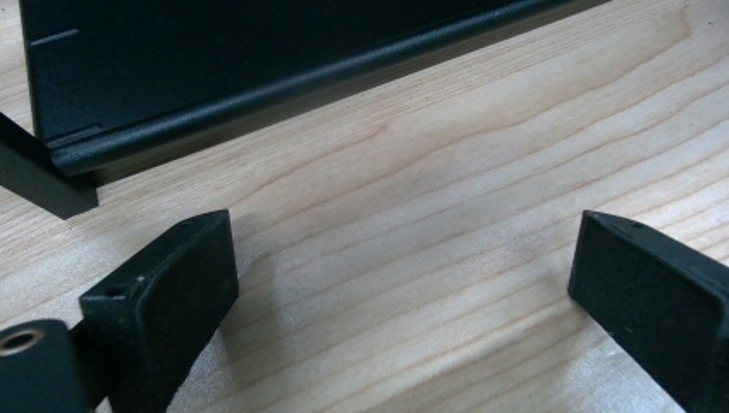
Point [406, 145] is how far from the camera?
13.9 centimetres

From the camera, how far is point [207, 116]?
12.4 centimetres

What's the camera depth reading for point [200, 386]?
10.3 centimetres

